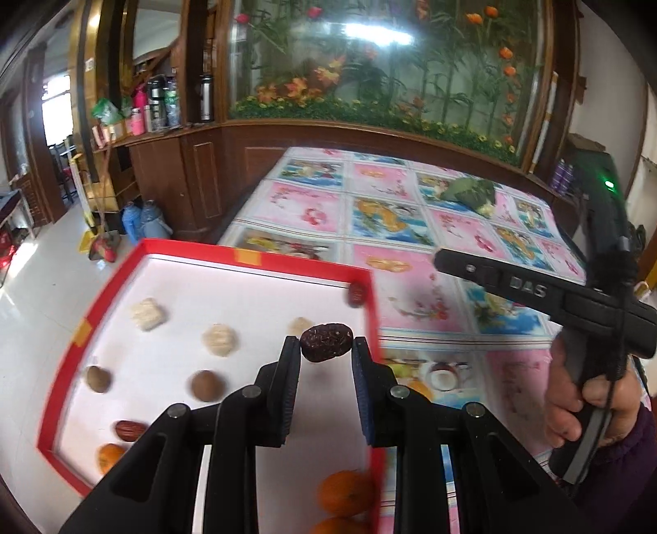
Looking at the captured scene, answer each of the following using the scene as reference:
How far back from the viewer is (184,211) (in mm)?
1332

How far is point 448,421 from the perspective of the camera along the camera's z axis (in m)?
0.066

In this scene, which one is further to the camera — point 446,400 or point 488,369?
point 488,369

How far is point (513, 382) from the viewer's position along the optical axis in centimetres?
19.0

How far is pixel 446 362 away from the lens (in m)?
0.210

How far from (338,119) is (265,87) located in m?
0.438

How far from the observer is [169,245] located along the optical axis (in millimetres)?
240

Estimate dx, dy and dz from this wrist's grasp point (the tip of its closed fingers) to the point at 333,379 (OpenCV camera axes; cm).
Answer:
(0.6, 4.4, 5.7)

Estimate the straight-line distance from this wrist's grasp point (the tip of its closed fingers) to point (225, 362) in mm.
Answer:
100

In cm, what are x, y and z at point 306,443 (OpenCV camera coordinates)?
(-1.3, 11.4, 14.8)

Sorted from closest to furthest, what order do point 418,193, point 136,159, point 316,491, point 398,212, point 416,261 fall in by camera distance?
point 316,491, point 416,261, point 398,212, point 418,193, point 136,159

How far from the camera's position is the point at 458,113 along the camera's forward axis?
3.407 feet

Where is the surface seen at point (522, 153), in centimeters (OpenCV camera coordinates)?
(117.4, -74.4, 103.9)

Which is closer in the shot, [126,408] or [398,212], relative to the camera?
[126,408]

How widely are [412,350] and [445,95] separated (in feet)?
4.631

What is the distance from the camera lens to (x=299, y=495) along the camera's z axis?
4.71 inches

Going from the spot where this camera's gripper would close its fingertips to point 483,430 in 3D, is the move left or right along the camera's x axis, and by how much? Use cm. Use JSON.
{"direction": "right", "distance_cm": 4.6}

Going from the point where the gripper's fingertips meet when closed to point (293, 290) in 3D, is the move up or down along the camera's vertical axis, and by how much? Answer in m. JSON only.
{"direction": "up", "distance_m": 0.023}

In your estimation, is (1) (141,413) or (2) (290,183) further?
(2) (290,183)

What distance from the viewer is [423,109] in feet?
3.456

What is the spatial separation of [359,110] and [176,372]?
1370mm

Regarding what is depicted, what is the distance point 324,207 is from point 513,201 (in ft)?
1.690

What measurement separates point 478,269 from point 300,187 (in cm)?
35.7

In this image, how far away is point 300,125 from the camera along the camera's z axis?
1.101 metres

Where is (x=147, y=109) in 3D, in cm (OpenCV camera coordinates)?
(-109.8, -103.7, 99.6)

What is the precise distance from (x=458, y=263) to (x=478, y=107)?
1464mm

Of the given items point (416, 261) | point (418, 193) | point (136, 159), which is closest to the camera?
point (416, 261)
